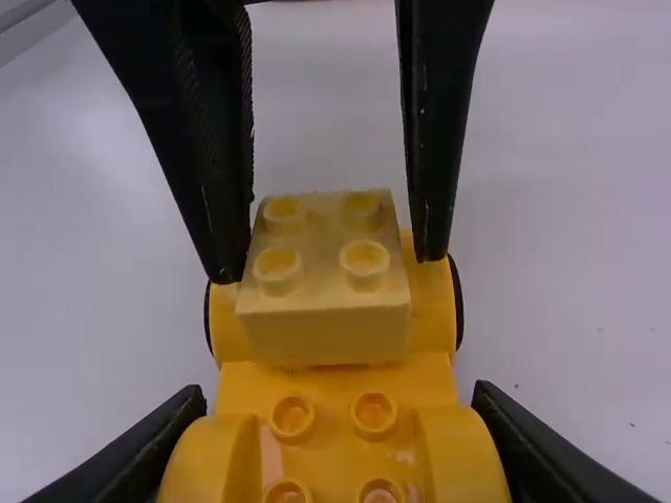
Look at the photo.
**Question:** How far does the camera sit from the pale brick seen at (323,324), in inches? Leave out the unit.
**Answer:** 3.1

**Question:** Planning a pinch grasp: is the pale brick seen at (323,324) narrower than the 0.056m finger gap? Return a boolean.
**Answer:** true

